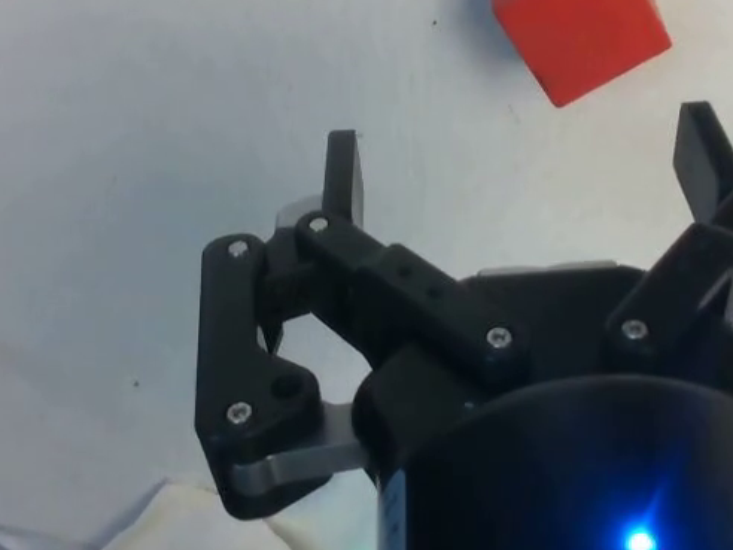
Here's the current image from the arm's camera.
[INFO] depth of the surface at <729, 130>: 40.7 cm
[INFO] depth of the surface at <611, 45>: 33.1 cm
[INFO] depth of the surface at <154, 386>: 55.2 cm
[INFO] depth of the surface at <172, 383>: 54.8 cm
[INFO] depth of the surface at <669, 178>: 42.5 cm
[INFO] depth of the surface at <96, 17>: 40.0 cm
